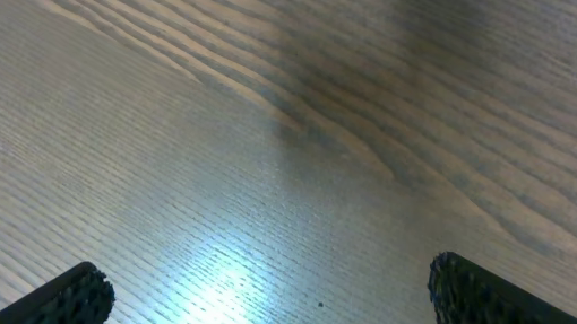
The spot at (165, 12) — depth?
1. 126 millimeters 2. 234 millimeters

2

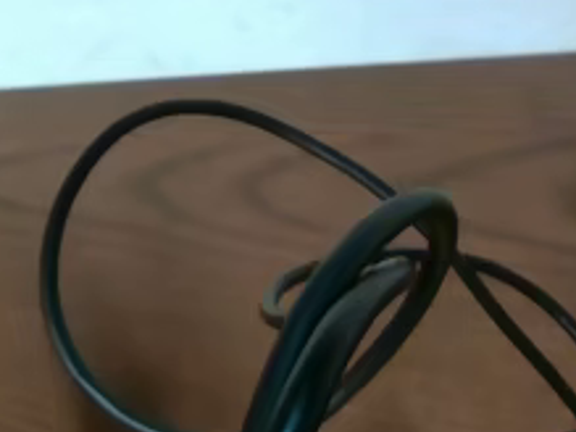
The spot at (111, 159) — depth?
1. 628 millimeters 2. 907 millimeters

1

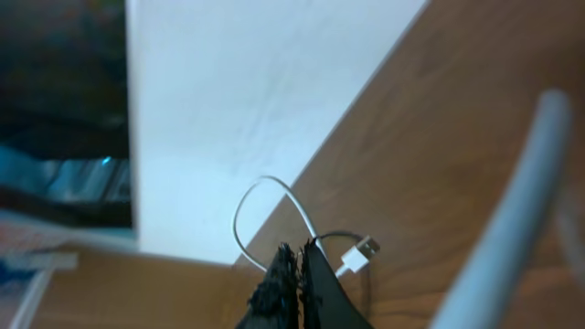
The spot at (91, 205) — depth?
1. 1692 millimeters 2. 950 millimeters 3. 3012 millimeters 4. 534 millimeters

2

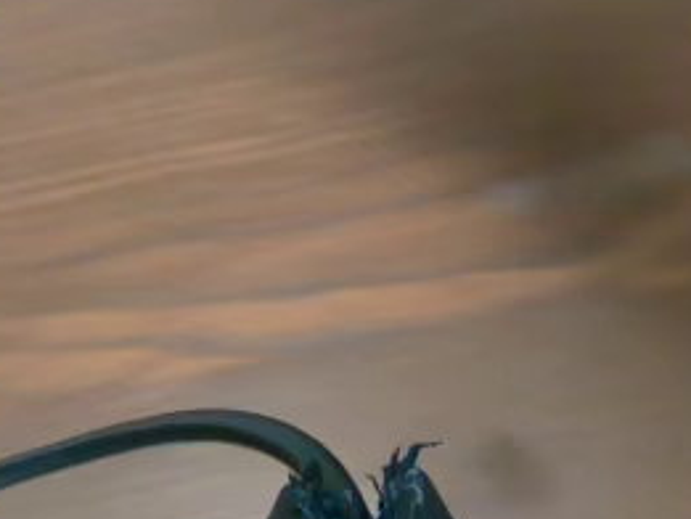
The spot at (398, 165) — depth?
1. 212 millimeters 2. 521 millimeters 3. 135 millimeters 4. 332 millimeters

4

